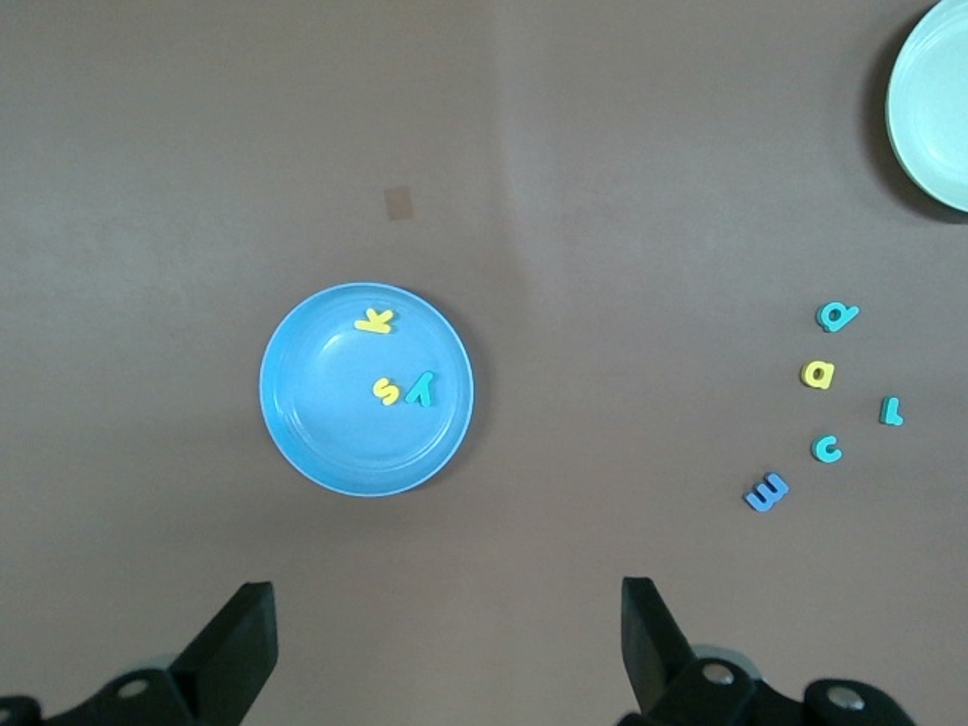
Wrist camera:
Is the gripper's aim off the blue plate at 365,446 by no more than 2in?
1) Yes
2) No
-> 2
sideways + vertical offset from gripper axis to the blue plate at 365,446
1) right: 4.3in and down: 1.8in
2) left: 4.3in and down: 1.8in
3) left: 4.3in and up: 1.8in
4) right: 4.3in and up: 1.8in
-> 2
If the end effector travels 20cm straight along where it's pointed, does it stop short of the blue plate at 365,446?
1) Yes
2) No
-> 1
